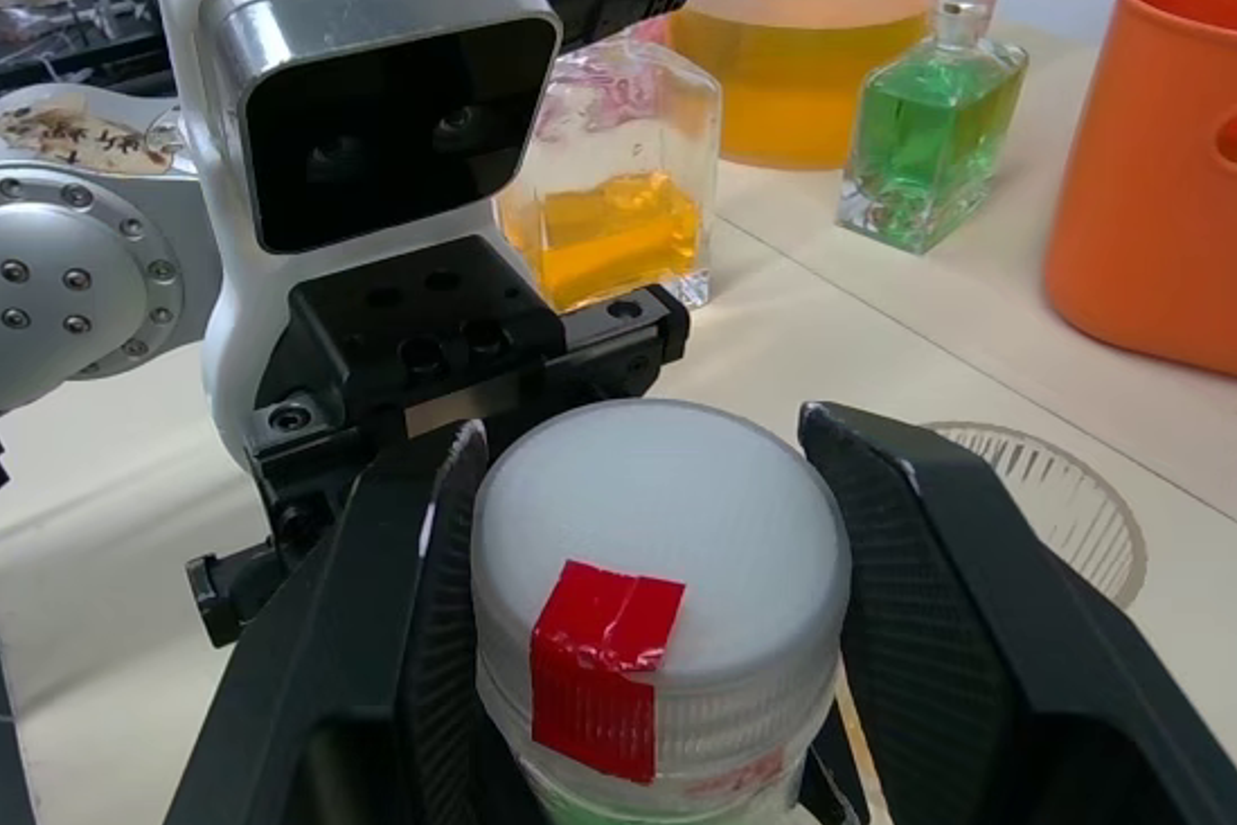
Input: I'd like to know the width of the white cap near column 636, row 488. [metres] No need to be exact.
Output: ~0.03 metres
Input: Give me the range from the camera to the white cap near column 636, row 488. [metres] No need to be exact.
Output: ~0.09 metres
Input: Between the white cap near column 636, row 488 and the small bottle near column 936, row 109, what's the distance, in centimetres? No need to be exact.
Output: ~42 centimetres
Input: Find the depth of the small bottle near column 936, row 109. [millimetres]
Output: ~438 millimetres
